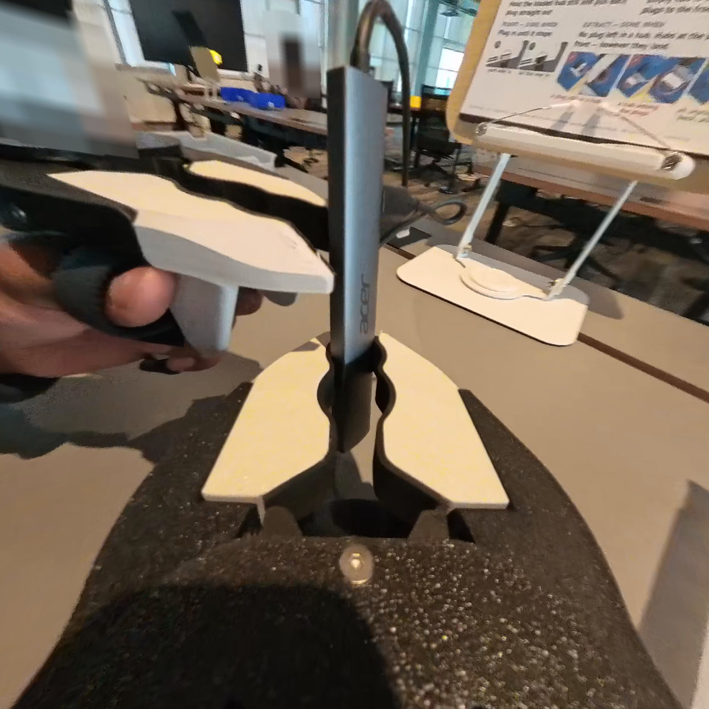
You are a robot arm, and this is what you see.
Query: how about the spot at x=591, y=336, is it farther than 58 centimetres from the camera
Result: No
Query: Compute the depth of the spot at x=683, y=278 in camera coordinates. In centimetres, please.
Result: 240.7 centimetres
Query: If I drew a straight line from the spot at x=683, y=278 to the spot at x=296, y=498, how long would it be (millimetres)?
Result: 3612 millimetres
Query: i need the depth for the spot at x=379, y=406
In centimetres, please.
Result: 10.9 centimetres
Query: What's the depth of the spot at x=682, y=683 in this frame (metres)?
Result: 0.137 metres
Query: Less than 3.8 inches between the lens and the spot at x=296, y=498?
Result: Yes
